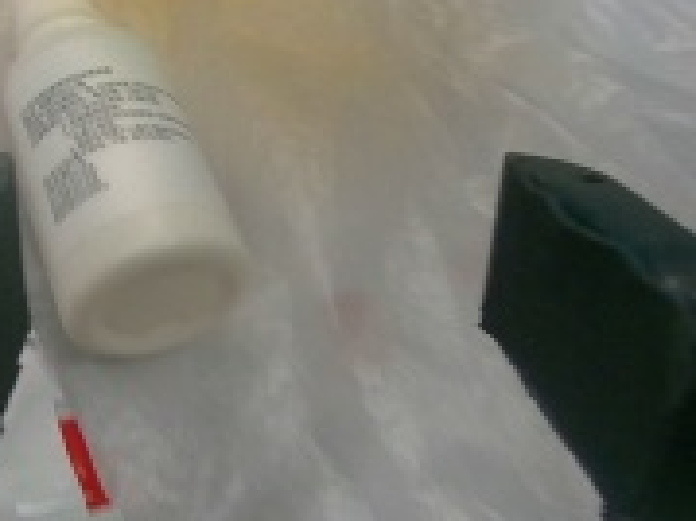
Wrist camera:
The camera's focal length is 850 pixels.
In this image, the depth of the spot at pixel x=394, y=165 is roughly 17.2 cm.
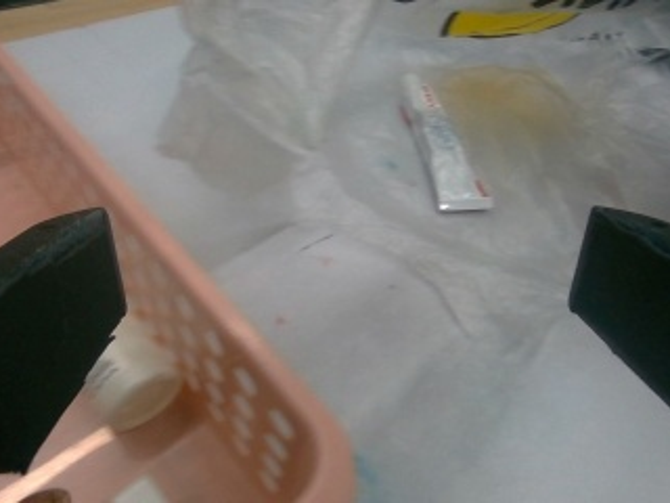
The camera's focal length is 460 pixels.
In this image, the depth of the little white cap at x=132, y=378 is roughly 15.3 cm.
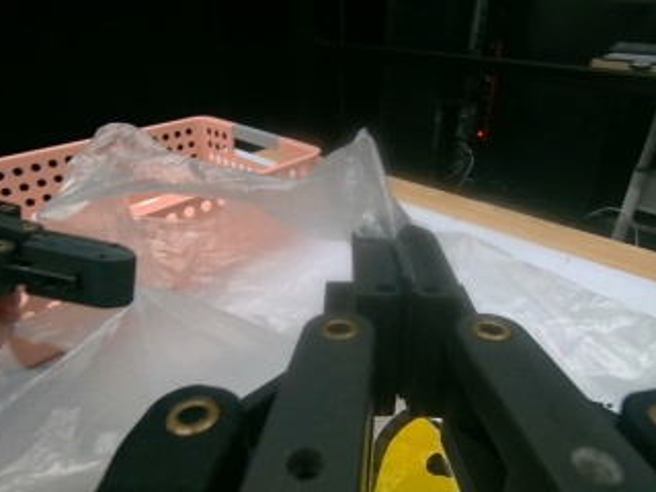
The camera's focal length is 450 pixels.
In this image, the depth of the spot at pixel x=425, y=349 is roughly 8.0 cm.
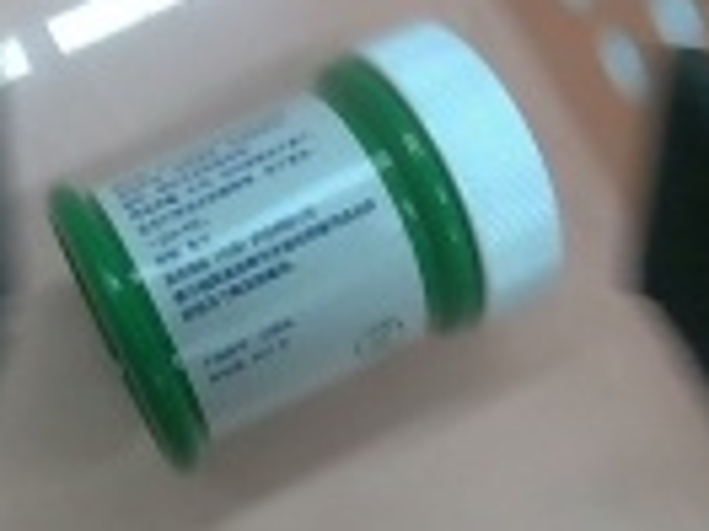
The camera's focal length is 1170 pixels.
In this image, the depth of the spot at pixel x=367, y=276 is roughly 14.6 cm.
